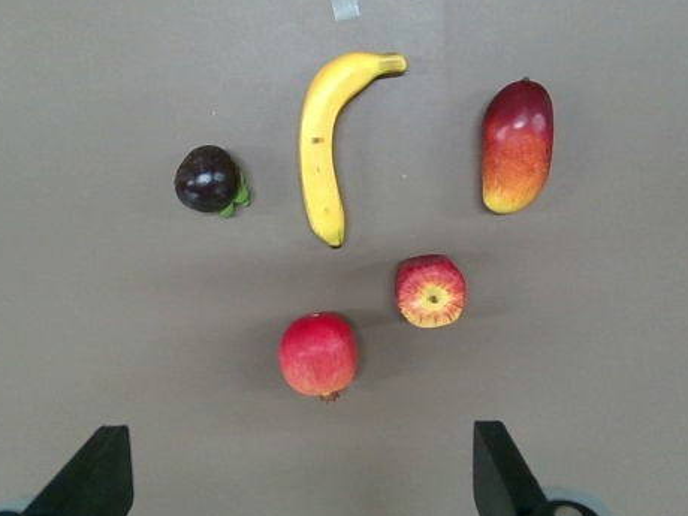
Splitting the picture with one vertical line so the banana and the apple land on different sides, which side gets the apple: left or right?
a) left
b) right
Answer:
b)
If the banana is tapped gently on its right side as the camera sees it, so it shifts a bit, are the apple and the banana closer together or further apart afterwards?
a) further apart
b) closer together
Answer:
a)
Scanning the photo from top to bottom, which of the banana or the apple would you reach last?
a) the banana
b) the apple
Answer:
b)
